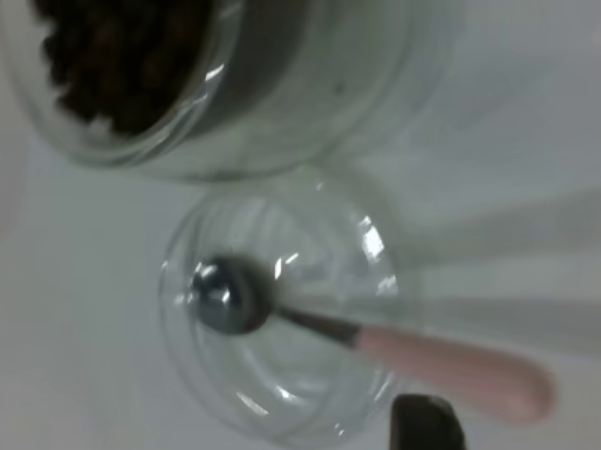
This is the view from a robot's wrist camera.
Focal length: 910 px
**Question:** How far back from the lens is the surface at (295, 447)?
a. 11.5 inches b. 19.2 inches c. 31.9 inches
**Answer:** a.

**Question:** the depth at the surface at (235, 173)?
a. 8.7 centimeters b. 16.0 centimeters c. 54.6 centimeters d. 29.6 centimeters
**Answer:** d.

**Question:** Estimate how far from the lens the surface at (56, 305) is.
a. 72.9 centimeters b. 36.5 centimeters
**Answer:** b.

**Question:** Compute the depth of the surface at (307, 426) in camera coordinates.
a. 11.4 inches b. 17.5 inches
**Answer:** a.

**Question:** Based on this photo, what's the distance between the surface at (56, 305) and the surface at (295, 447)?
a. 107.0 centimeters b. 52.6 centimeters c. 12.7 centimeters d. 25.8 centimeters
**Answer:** c.

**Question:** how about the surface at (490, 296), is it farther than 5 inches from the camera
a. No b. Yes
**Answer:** b.

